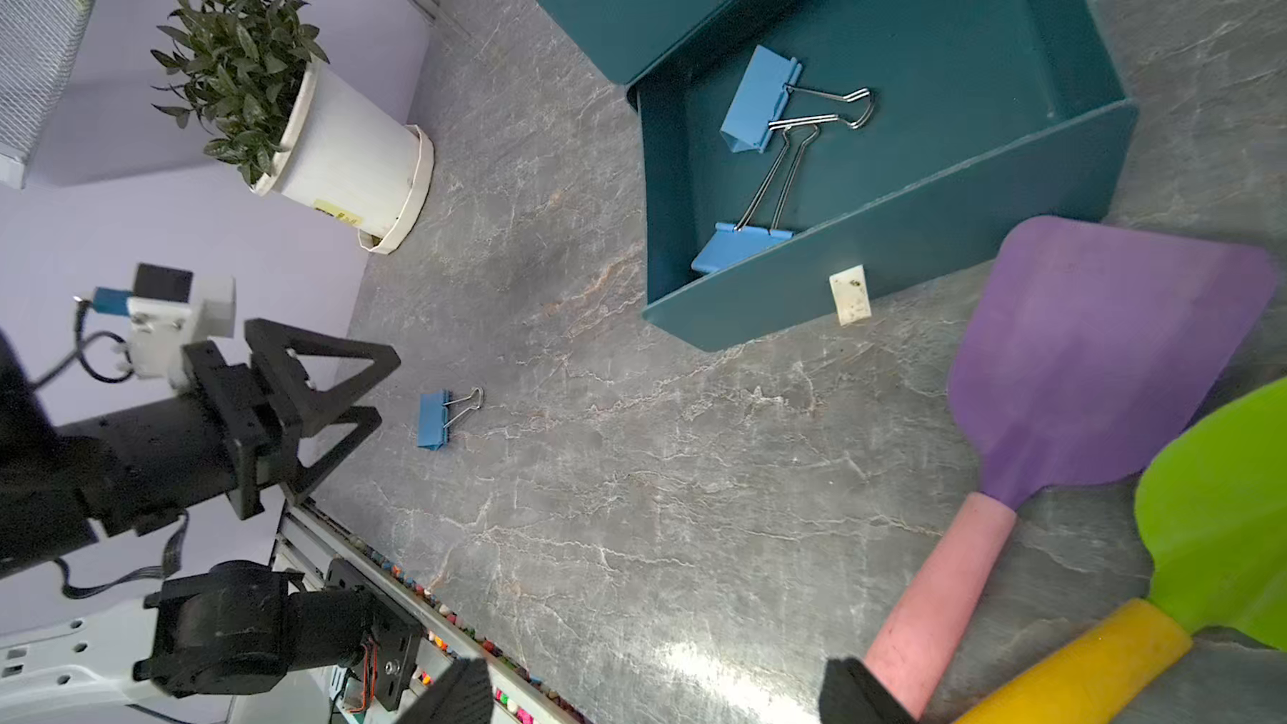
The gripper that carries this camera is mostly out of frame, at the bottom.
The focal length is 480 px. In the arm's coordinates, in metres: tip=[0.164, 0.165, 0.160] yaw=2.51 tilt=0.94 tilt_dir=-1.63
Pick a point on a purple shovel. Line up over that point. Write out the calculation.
Purple shovel: pixel (1105, 348)
Going straight down, the gripper lands at: (856, 624)
Error right in the image ~ 0.098 m
Error up in the image ~ 0.093 m
Image right, in the arm's axes = (cos(yaw), sin(yaw)) = (cos(2.51), sin(2.51)) = (-0.807, 0.590)
Image up, in the arm's axes = (-sin(yaw), cos(yaw)) = (-0.590, -0.807)
Move = error right * image right + error up * image up = 0.098 * (-0.807, 0.590) + 0.093 * (-0.590, -0.807) = (-0.134, -0.017) m
Target = tip + move = (0.164, 0.165) + (-0.134, -0.017) = (0.030, 0.148) m
Distance to move = sqrt((-0.134)**2 + (-0.017)**2) = 0.135 m
Lined up to begin with (within 0.02 m)? 0.135 >= 0.02, so no
